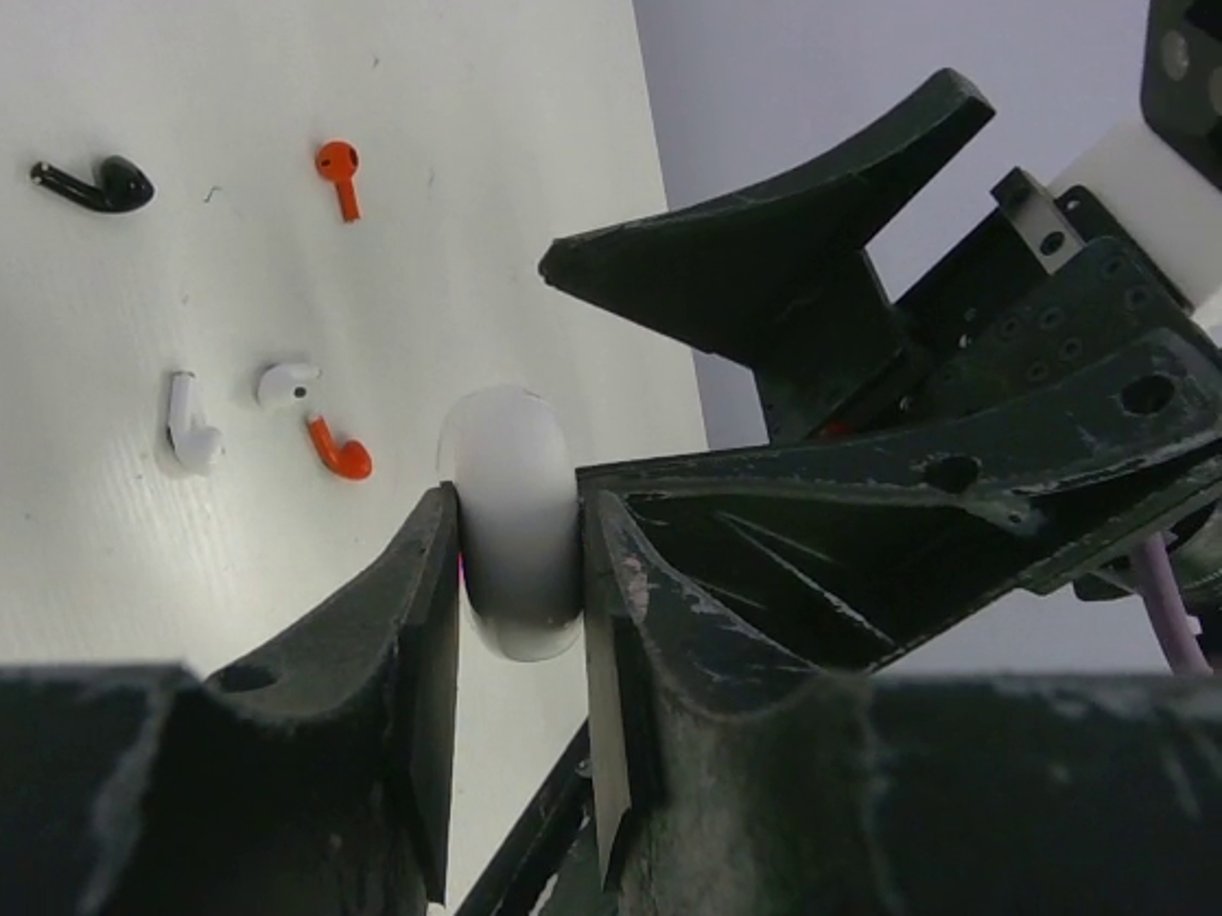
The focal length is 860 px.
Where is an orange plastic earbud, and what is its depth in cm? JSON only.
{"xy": [350, 460], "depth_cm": 32.0}
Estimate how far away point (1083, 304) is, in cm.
17.5
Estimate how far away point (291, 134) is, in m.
0.32
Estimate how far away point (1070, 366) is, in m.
0.17
